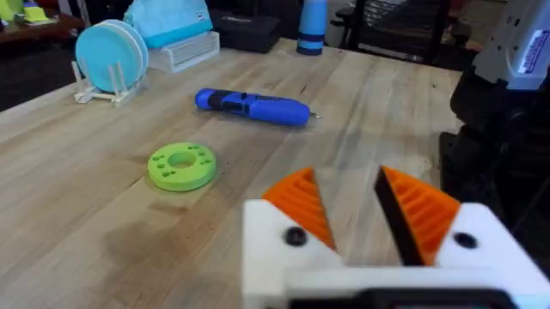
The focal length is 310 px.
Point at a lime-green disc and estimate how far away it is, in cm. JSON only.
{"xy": [182, 162], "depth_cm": 44.2}
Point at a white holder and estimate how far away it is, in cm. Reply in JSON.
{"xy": [88, 93], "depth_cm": 58.2}
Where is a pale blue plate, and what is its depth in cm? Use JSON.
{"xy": [104, 47], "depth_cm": 56.4}
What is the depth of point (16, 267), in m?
0.306
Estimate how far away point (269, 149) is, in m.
0.495
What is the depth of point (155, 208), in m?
0.380
